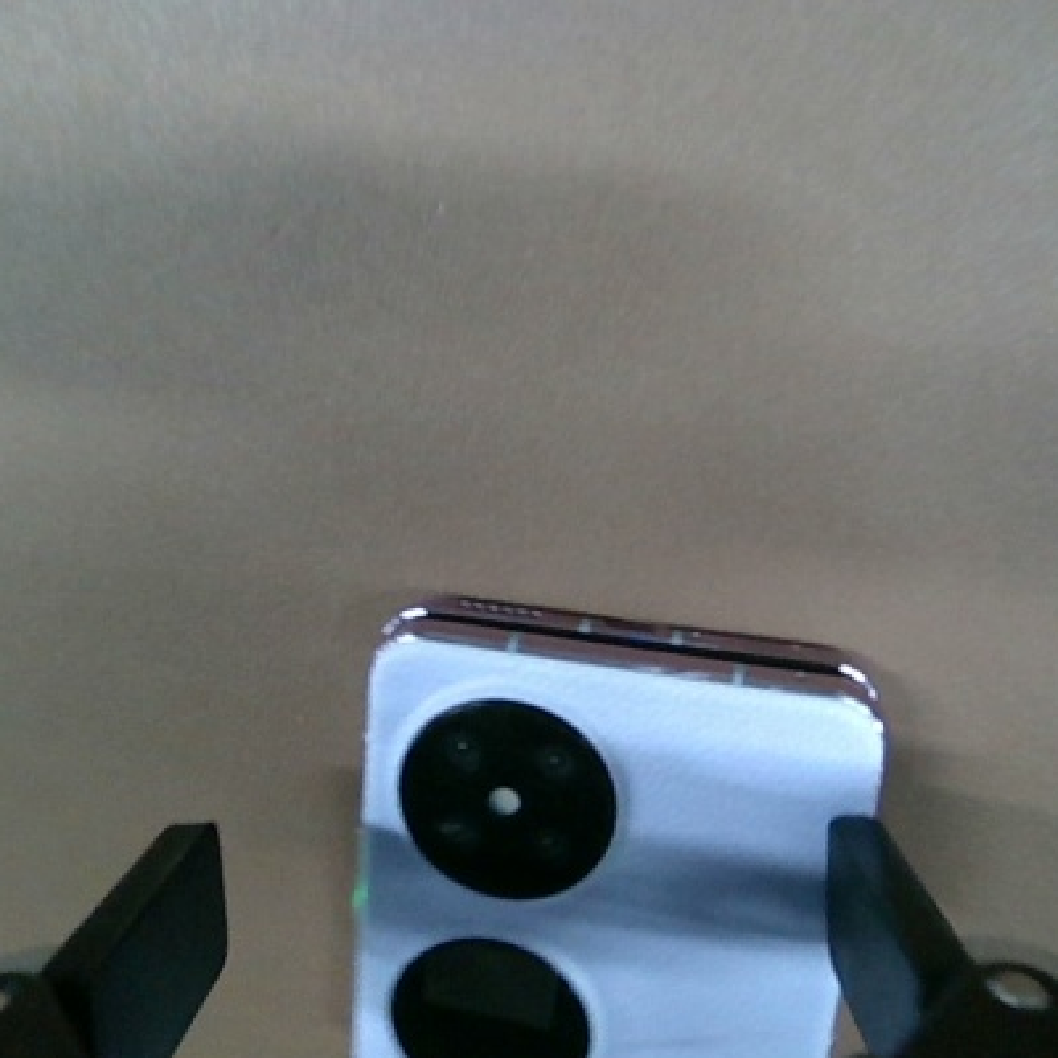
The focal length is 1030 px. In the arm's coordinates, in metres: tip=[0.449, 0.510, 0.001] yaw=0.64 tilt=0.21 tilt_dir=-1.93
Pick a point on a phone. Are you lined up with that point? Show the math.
Phone: pixel (614, 874)
Spot straight below the gripper: (526, 839)
Error right in the image: about 0.017 m
Error up in the image: about 0.006 m (as if seen from straight overhead; perspective puts the point's pixel below the landing spot)
Image right, in the arm's axes = (cos(yaw), sin(yaw)) = (cos(0.64), sin(0.64)) = (0.802, 0.597)
Image up, in the arm's axes = (-sin(yaw), cos(yaw)) = (-0.597, 0.802)
Move = error right * image right + error up * image up = 0.017 * (0.802, 0.597) + 0.006 * (-0.597, 0.802) = (0.010, 0.015) m
Goal = tip + move = (0.449, 0.510) + (0.010, 0.015) = (0.459, 0.525) m
Distance to move = sqrt(0.010^2 + 0.015^2) = 0.018 m
Lined up (within 0.02 m)? 0.018 < 0.02, so yes
